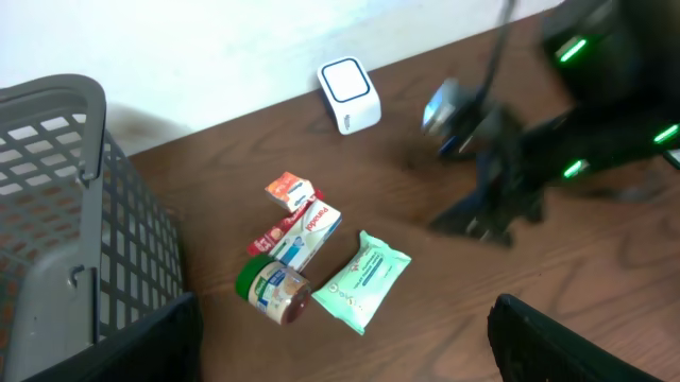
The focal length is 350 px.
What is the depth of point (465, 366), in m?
0.44
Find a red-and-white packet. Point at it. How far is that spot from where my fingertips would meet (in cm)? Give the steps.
Where the fingertips would meet: at (339, 313), depth ~ 9.5 cm
Red-and-white packet: at (262, 244), depth ~ 54.3 cm
Forward = object depth - fingertip depth = 54.3 - 9.5 = 44.8 cm
Right of the fingertips ~ -12.5 cm
Down from the fingertips ~ 5.0 cm
Distance = sqrt(forward**2 + right**2 + down**2) = sqrt(44.8**2 + (-12.5)**2 + 5.0**2) = 46.8 cm
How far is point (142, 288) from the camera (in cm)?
34.9
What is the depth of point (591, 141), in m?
0.25
